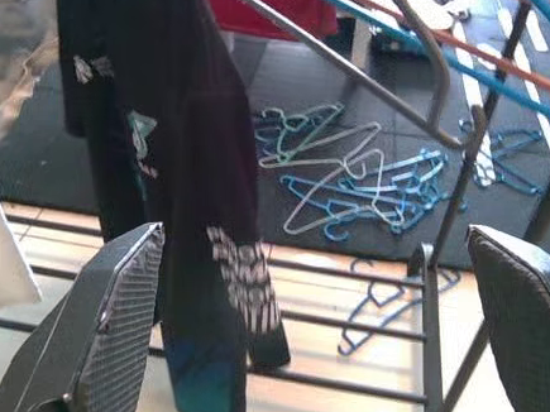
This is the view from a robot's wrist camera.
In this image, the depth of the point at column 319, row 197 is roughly 48.9in.
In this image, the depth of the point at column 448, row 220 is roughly 39.8in.
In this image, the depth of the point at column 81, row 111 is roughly 21.8in.
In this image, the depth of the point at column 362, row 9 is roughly 17.6in.
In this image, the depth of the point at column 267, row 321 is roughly 20.2in.
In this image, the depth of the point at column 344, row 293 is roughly 42.7in.
